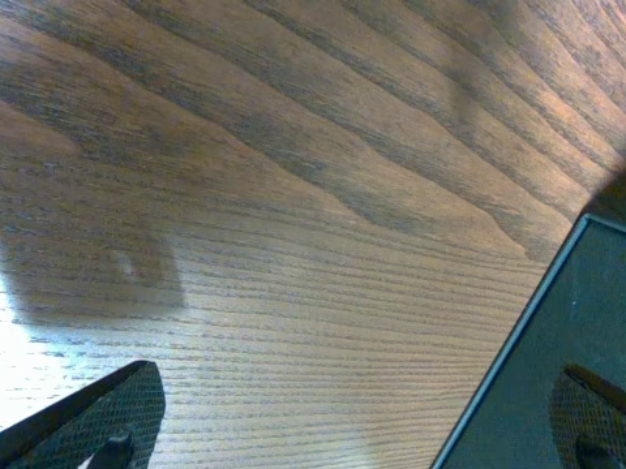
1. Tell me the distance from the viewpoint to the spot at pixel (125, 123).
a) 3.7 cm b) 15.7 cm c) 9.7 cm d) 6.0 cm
c
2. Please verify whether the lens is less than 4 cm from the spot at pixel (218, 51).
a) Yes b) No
b
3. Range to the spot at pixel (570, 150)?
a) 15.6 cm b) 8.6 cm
a
